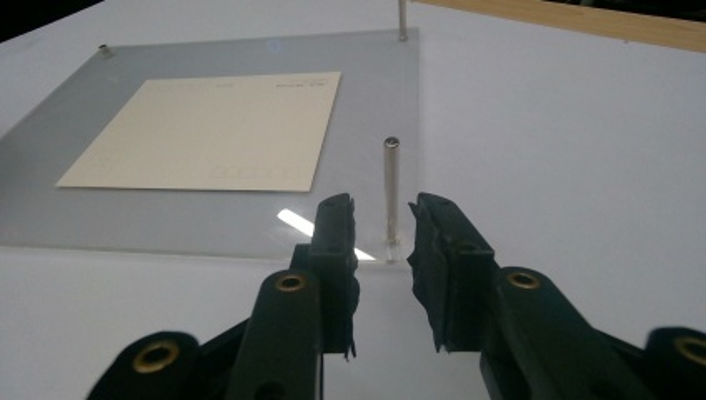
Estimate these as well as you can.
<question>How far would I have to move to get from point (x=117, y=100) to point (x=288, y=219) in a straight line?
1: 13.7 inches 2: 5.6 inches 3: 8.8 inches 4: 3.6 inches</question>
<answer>3: 8.8 inches</answer>
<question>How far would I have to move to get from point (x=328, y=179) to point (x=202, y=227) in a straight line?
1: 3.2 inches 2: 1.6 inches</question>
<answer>1: 3.2 inches</answer>
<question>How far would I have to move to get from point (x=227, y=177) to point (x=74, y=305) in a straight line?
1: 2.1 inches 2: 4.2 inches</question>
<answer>2: 4.2 inches</answer>
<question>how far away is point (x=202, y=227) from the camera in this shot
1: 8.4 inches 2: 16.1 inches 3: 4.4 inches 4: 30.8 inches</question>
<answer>1: 8.4 inches</answer>
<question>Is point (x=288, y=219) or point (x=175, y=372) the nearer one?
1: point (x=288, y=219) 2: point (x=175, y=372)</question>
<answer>2: point (x=175, y=372)</answer>
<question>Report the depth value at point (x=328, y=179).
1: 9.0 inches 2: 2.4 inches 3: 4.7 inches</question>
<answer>1: 9.0 inches</answer>
